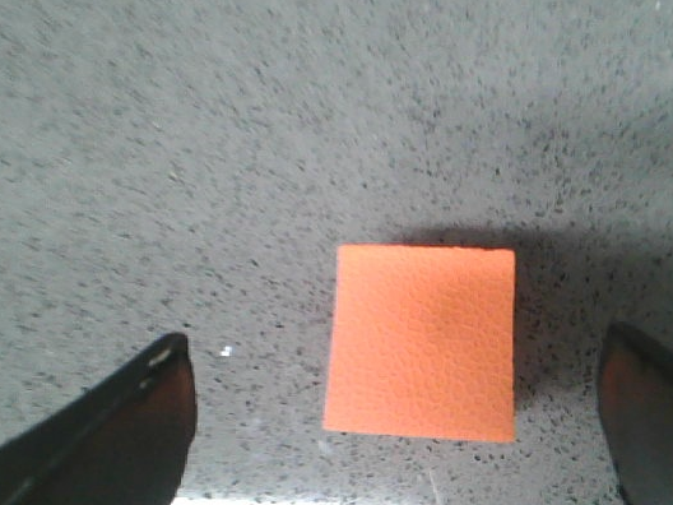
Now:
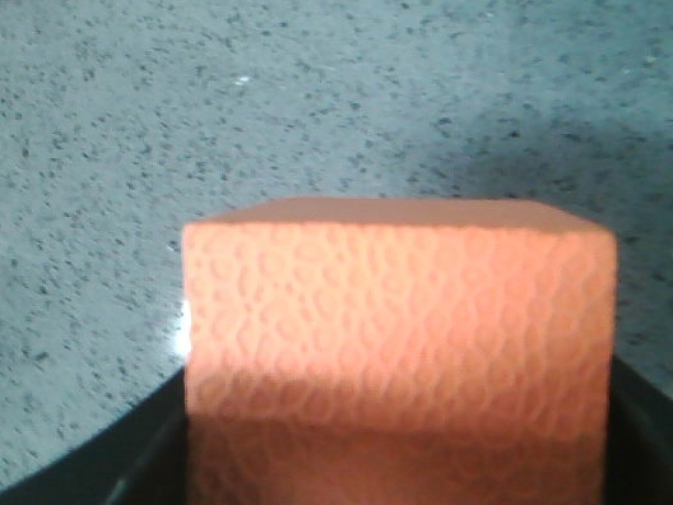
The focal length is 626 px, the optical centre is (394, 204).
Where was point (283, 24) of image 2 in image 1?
out of view
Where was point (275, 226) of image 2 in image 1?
moved
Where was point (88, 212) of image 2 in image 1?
out of view
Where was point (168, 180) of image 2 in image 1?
out of view
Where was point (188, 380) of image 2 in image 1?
on the gripper
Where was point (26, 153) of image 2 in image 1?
out of view
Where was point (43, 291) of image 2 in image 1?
out of view
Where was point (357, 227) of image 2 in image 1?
moved
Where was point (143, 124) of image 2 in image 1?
out of view
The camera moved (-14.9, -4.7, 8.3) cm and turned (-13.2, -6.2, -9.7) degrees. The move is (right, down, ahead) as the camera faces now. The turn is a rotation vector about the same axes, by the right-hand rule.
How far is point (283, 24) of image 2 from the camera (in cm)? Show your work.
In image 1: out of view, so can't triangulate
Estimated depth ≈ 22.9 cm
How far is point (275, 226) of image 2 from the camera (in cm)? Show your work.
In image 1: it moved, so can't triangulate
Estimated depth ≈ 8.8 cm
